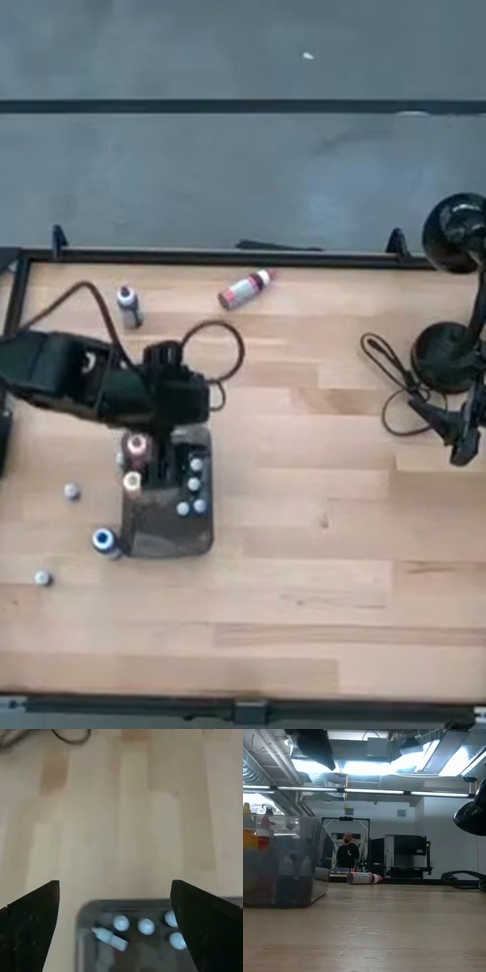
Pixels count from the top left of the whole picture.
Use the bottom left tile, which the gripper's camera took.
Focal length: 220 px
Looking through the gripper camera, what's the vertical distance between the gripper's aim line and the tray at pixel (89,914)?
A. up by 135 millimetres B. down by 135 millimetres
B
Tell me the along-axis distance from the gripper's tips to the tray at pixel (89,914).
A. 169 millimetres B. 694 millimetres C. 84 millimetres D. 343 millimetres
A
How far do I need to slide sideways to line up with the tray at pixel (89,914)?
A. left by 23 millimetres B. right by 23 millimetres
A
